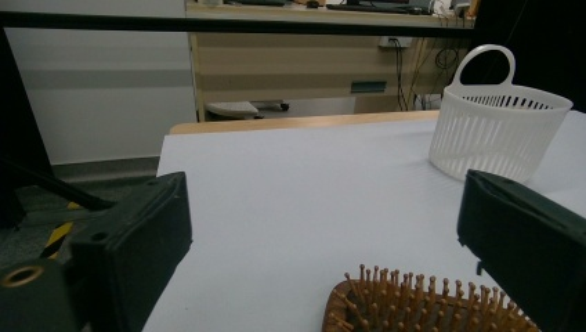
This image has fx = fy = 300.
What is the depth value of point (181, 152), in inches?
Roughly 15 inches from the viewpoint.
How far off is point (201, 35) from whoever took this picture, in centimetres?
Depth: 127 centimetres.
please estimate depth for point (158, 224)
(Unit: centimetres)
It's 7 centimetres away.
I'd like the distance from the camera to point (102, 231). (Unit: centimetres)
Maybe 6 centimetres.
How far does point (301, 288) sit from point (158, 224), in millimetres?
Best guess: 161 millimetres.
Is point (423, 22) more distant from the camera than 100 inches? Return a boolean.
false
